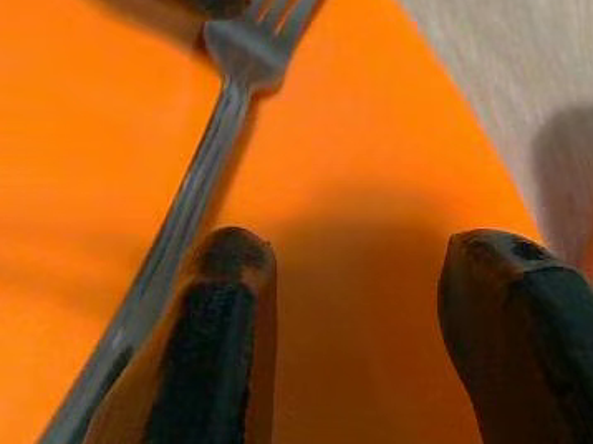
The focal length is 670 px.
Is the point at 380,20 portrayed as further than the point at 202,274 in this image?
Yes

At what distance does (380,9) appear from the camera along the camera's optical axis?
197 millimetres

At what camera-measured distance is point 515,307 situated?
2.92 inches

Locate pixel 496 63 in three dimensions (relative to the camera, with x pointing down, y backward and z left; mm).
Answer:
(-61, -254, -77)

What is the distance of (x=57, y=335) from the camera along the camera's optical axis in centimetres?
11.0

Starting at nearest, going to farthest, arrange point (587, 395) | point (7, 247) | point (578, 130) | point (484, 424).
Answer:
point (587, 395), point (484, 424), point (7, 247), point (578, 130)

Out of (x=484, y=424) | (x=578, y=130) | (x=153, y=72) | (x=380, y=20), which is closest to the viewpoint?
(x=484, y=424)

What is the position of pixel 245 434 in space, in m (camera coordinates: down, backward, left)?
(0.020, -0.063, 0.005)

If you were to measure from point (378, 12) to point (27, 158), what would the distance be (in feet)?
0.38

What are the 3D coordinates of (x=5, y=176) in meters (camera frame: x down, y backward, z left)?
(-0.008, -0.119, 0.052)

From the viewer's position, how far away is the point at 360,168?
0.544 feet

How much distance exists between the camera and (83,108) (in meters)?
0.13

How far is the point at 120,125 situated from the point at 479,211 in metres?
0.10

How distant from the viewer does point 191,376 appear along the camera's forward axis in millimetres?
65

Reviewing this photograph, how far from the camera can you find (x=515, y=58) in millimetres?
264

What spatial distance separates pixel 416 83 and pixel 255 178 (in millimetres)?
67

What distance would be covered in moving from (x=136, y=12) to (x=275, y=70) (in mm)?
35

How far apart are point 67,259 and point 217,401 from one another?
0.07 metres

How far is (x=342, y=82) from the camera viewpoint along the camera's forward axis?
17.7cm

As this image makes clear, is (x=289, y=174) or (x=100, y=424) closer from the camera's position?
(x=100, y=424)

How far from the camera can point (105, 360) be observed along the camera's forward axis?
11.2 centimetres

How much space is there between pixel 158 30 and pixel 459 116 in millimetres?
90

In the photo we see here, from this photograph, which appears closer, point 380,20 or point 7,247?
point 7,247
